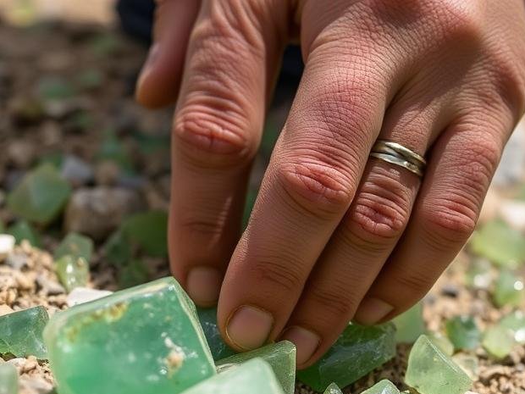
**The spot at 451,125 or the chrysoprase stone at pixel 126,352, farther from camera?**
the spot at 451,125

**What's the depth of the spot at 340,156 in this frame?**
approx. 13.4 in

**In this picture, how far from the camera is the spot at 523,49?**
approx. 14.9 in

